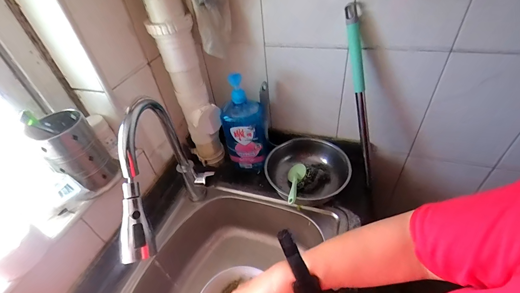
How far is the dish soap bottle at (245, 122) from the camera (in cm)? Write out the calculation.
Edge pixels: (236, 72), (250, 171)
True size: about 26.7 cm
Apparent size = sqrt((250 - 236)^2 + (171 - 72)^2) = 100 px
Focal length: about 260 px
Depth = focal length * true size / apparent size = 260 * 26.7 / 100 = 69.4 cm
